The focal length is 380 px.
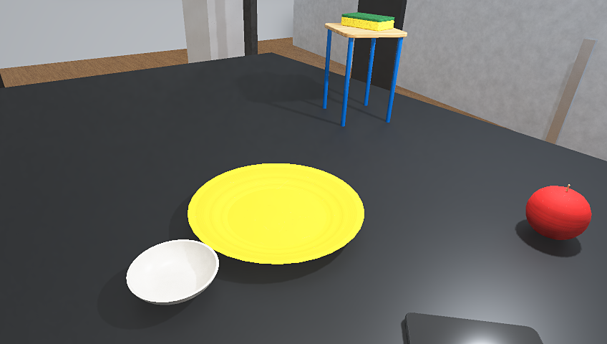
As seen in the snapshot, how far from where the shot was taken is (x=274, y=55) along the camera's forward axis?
1.550 meters

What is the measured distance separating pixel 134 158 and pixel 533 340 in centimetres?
69.0

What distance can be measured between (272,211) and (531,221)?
385 mm

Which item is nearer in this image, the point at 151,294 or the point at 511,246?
the point at 151,294

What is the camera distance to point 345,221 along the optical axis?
563 mm

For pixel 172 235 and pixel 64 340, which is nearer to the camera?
pixel 64 340

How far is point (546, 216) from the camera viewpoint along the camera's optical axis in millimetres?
540

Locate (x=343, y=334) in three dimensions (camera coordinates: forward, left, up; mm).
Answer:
(410, -42, -173)

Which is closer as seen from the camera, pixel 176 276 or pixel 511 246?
pixel 176 276

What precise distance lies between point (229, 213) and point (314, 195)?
14.4cm

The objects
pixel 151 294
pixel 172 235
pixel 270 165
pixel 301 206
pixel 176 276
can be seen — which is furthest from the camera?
pixel 270 165

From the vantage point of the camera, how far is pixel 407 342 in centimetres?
40.1

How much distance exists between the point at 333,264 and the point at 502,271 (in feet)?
0.728

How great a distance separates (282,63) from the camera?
4.728 feet

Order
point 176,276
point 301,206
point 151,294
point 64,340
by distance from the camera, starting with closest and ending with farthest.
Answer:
1. point 64,340
2. point 151,294
3. point 176,276
4. point 301,206

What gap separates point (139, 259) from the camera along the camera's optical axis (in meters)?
0.464

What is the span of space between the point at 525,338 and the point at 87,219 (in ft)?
1.917

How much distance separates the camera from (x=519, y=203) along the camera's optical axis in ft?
2.144

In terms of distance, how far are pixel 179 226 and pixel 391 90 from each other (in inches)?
23.49

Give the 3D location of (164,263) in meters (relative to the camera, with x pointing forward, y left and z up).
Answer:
(0.482, 0.175, -0.115)

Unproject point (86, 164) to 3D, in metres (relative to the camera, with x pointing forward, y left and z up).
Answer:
(0.709, 0.400, 0.014)

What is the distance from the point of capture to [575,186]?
711 mm

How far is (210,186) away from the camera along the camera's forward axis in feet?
2.036
